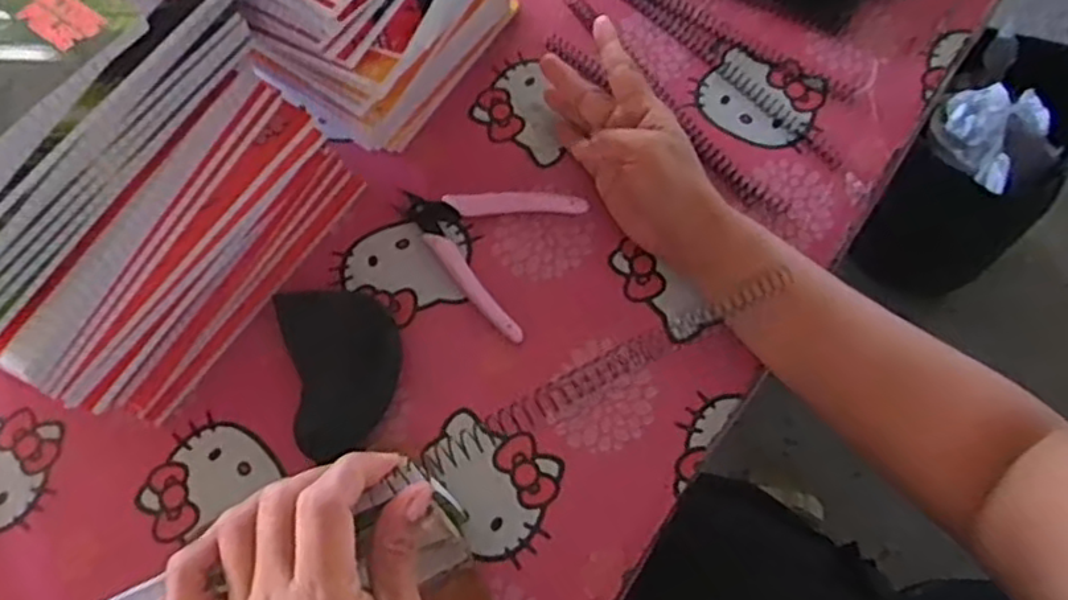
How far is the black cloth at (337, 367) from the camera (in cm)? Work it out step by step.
Edges: (331, 290), (331, 461)
True size parallel to the image plane ≈ 10.0 cm
Apparent size = 461 - 290 = 171 px
Focal length ≈ 810 px
Distance = focal length * true size / apparent size = 810 * 10.0 / 171 = 47.4 cm
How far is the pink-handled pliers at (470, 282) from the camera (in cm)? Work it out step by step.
Edges: (407, 211), (587, 211)
True size parallel to the image plane ≈ 11.5 cm
Apparent size = 587 - 407 = 180 px
Distance = focal length * true size / apparent size = 810 * 11.5 / 180 = 51.8 cm
